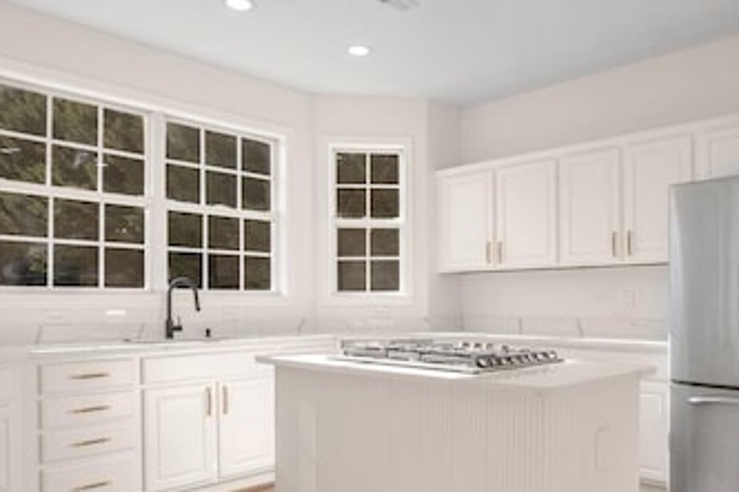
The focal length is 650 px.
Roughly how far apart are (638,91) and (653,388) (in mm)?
2079

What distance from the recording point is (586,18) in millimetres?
3713

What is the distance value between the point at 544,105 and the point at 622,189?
1224mm

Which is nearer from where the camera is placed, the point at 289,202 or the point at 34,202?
the point at 34,202

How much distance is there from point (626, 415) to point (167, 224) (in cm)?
333

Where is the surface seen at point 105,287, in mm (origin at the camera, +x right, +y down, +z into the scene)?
(-1588, 270, 4248)

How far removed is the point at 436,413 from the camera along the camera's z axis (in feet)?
6.93

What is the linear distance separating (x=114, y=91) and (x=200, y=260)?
1.17 m

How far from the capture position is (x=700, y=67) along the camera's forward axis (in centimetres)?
404

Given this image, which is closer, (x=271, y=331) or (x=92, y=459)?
(x=92, y=459)

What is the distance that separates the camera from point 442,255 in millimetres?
5127

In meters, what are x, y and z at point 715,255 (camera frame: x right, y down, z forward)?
(1.71, 0.05, 3.04)

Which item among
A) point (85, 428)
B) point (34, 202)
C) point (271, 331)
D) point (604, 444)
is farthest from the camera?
point (271, 331)

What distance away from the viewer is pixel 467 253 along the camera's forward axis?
493 centimetres

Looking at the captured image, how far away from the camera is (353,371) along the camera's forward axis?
2296 mm

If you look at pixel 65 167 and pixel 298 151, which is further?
pixel 298 151

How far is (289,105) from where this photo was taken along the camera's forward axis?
517cm

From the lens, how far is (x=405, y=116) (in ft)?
17.3

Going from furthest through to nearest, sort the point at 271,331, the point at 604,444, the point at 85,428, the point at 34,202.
the point at 271,331
the point at 34,202
the point at 85,428
the point at 604,444

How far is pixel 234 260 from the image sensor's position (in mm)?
4884

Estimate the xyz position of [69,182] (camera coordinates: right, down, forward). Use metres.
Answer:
(-1.75, -0.36, 4.21)

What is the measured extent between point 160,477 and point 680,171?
3404 millimetres

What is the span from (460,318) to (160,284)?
2302mm
